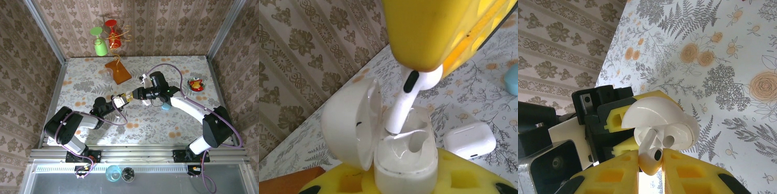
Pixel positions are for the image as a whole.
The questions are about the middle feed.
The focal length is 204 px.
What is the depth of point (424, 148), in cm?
6.4
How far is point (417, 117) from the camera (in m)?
0.075
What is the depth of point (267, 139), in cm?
46.3
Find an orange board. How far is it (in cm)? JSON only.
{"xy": [267, 191], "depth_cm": 31.8}
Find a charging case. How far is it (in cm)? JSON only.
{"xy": [405, 172], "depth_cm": 5.5}
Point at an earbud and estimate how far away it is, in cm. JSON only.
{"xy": [410, 94], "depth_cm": 6.5}
